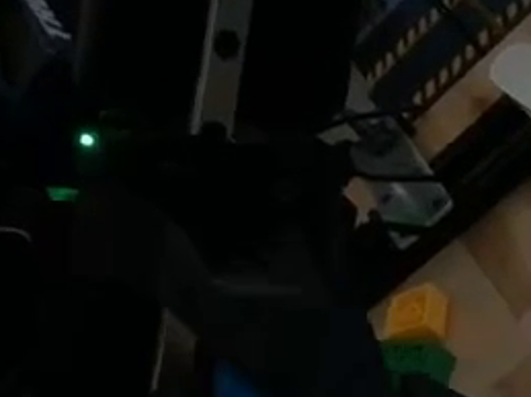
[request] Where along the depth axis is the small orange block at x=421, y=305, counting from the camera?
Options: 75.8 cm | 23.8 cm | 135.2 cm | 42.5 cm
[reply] 42.5 cm
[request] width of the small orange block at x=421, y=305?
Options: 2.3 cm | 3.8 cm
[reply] 3.8 cm
